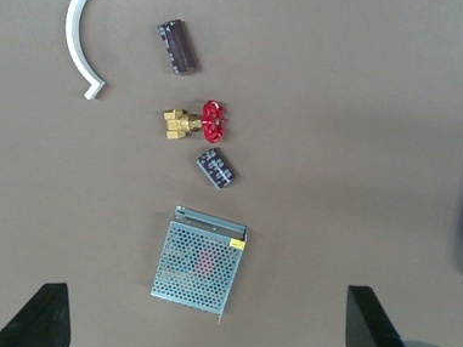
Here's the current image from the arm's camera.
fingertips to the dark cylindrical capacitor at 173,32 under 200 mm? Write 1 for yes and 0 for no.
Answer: 0
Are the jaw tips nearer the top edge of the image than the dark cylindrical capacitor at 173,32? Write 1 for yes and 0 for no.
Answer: 0
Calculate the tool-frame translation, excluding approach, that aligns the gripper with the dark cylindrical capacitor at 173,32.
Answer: 67 mm left / 148 mm up
